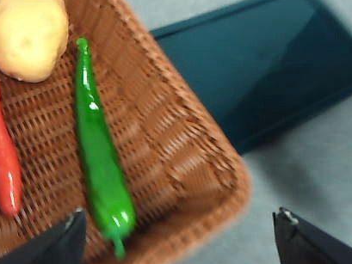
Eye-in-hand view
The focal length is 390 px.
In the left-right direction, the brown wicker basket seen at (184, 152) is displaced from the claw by 0.2 centimetres right.
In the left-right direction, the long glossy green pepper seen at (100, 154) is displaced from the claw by 6.4 centimetres left.
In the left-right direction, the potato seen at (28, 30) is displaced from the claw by 12.2 centimetres left.
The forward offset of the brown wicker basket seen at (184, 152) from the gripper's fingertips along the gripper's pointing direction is 19.1 centimetres.
